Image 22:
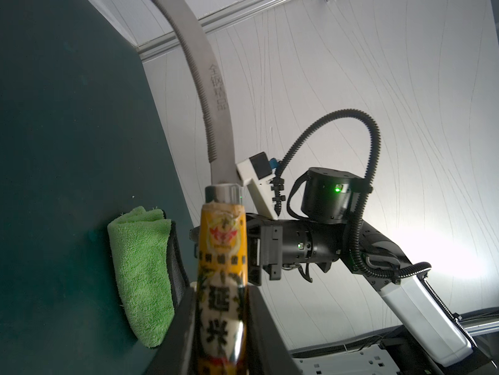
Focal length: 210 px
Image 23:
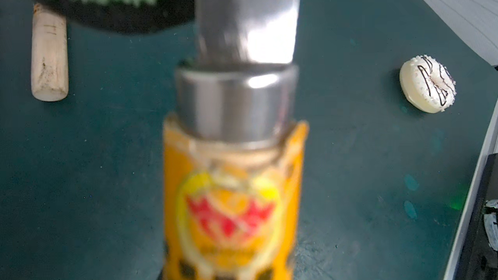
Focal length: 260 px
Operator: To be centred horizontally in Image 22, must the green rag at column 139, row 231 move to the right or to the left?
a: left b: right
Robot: b: right
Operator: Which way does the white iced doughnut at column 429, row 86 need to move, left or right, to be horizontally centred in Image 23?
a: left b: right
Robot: a: left
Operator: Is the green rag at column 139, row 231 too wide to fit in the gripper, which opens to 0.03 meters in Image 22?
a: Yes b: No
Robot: a: Yes
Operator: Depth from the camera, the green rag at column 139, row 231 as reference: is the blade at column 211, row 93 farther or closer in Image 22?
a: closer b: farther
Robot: a: closer
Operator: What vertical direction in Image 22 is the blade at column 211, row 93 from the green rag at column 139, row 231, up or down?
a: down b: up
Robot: b: up
